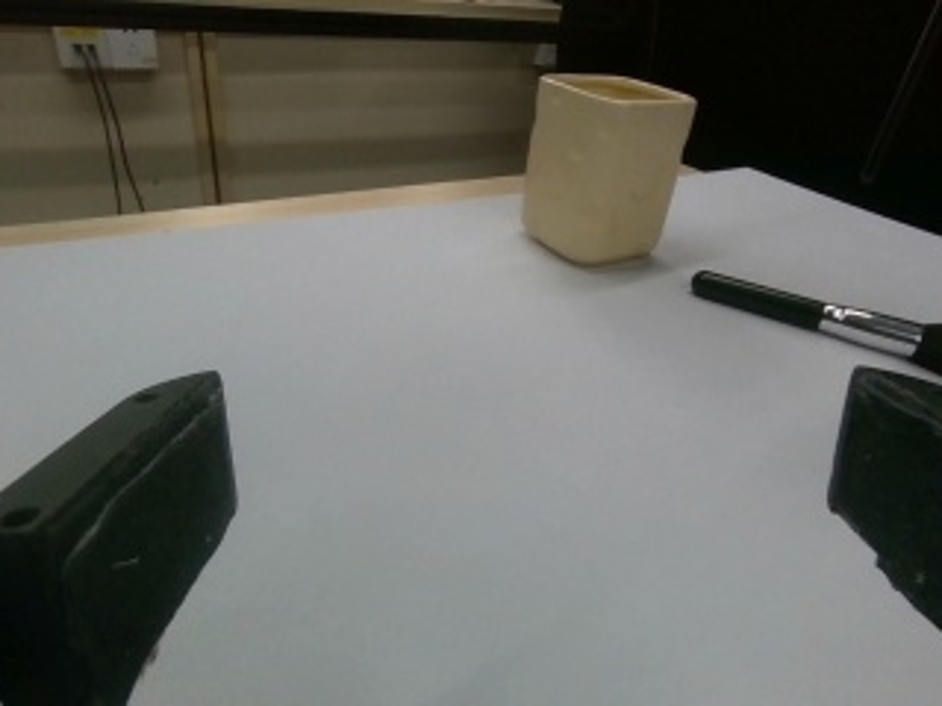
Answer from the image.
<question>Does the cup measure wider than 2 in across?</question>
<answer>yes</answer>
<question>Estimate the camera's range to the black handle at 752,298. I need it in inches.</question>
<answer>approximately 15.4 in</answer>
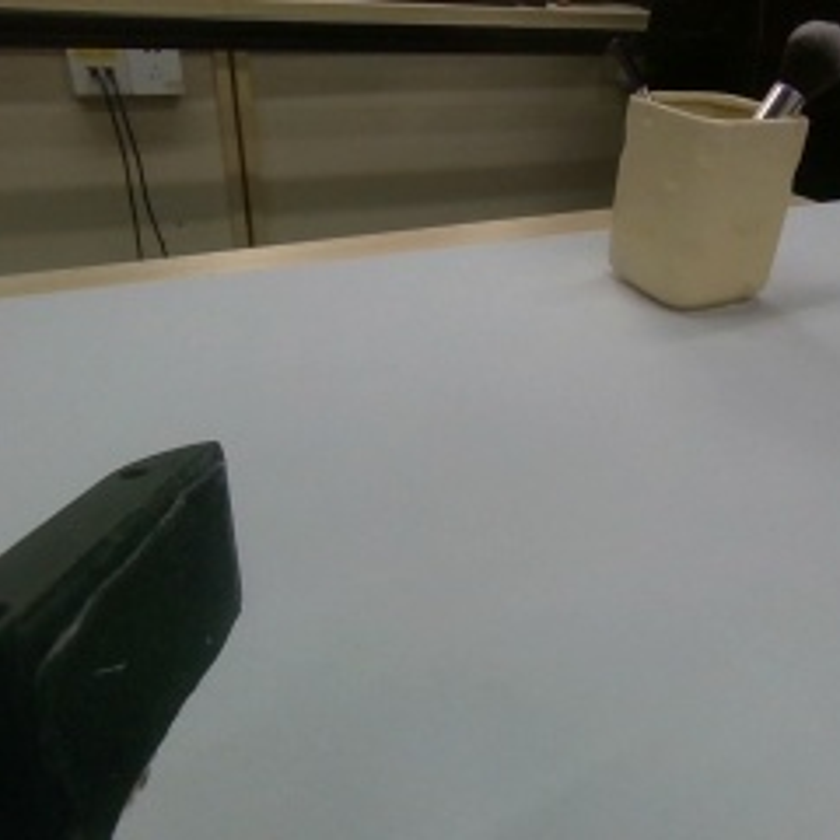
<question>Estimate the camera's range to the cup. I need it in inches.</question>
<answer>approximately 15.7 in</answer>
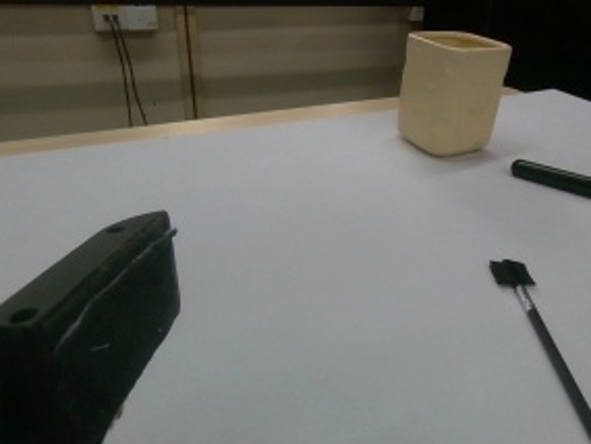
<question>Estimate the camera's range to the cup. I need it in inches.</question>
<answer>approximately 15.9 in</answer>
